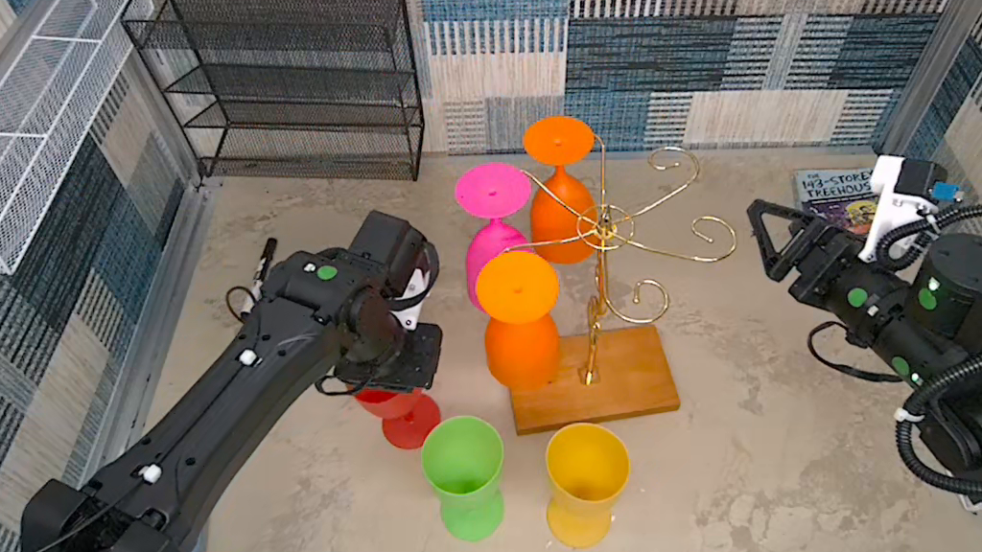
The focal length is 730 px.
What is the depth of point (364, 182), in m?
1.214
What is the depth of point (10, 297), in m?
0.821
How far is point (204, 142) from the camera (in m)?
1.221
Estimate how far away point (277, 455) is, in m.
0.915
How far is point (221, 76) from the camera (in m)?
1.125
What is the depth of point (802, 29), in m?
1.099
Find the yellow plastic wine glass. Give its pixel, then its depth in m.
(588, 464), 0.792 m
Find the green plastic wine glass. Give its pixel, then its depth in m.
(463, 456), 0.793 m
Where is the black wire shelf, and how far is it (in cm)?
(273, 70), 112.5 cm
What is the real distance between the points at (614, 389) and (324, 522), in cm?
39.1
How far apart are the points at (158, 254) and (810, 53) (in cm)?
108.0
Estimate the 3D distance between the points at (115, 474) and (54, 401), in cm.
56.0
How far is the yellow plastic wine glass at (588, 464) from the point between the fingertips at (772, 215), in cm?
33.2
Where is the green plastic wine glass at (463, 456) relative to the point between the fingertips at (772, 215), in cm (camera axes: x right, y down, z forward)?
-29.9, 26.1, 10.6
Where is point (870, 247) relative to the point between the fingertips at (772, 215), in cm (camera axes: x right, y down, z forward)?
4.5, 2.8, -9.8
